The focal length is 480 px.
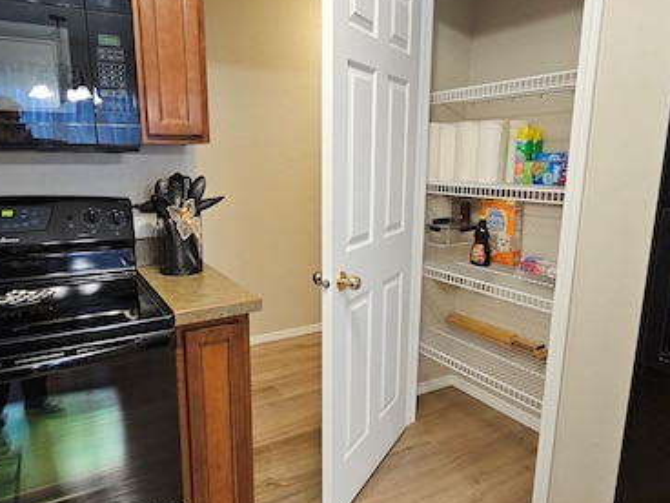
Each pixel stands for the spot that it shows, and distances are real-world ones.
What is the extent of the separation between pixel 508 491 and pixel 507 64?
1908 mm

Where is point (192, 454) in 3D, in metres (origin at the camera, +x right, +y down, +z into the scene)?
(-0.42, 0.59, 1.38)

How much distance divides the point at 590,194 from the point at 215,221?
2.28 m

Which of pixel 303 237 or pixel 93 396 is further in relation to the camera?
pixel 303 237

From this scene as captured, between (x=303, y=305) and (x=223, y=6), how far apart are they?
2.06 m

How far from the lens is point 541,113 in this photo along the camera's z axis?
2.23 m

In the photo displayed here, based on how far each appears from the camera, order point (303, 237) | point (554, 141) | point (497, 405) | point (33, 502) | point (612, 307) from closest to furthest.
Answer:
point (33, 502), point (612, 307), point (554, 141), point (497, 405), point (303, 237)

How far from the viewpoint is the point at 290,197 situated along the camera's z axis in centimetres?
340

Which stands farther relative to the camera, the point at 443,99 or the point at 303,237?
the point at 303,237

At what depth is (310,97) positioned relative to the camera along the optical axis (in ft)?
11.0

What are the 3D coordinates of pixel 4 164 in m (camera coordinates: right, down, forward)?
(-1.09, -0.28, 1.54)

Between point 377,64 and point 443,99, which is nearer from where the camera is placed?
point 377,64

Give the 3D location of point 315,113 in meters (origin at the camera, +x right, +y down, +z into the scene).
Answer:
(-0.14, -0.98, 3.41)

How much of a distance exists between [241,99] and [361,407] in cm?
213

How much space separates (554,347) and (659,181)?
0.64 metres

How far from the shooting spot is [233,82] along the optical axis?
304cm

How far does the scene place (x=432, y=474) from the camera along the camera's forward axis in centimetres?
206

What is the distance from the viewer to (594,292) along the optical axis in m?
1.46

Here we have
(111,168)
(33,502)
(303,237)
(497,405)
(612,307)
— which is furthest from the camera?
(303,237)

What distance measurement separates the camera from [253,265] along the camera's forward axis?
10.9 feet

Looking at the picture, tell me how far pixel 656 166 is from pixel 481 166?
877mm

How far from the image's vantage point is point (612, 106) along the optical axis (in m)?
1.37

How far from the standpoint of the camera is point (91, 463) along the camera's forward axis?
4.00ft
